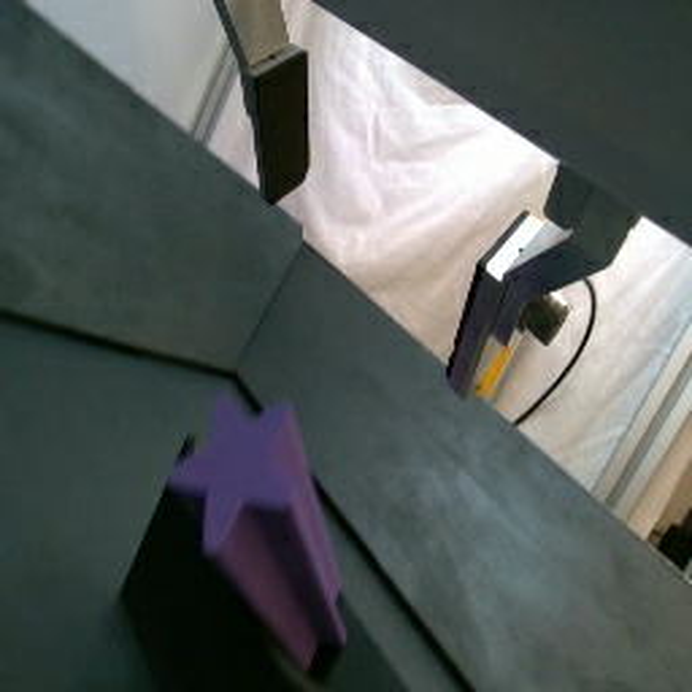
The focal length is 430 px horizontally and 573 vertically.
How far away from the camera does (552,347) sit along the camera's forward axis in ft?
1.803

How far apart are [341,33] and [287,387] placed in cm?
55.9

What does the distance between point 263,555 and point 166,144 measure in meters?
0.412

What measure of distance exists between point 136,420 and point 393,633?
0.239 meters

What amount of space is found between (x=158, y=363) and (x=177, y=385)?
0.095 feet

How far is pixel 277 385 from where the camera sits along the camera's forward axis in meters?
0.496

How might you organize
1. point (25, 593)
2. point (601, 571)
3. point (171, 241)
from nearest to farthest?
point (25, 593), point (601, 571), point (171, 241)

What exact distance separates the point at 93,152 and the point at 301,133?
33.5 centimetres

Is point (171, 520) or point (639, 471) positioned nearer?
point (171, 520)

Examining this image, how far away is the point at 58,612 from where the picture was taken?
0.190 metres

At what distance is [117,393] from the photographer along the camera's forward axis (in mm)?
344

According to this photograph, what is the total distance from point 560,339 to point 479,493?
22.7 cm

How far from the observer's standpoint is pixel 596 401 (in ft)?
1.662

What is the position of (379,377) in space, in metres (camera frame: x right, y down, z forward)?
(0.050, 0.025, 0.503)

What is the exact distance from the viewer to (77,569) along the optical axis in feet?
0.689

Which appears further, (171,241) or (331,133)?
(331,133)

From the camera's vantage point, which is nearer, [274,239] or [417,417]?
[417,417]

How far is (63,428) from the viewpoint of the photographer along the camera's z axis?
277 millimetres

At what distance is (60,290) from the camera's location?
0.351m

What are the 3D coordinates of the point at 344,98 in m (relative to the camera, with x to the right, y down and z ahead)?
(0.012, -0.337, 0.756)

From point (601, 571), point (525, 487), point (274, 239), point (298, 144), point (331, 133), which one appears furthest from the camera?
point (331, 133)

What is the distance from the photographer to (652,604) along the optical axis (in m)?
0.361

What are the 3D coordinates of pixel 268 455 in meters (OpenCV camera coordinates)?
(-0.022, 0.026, 0.138)
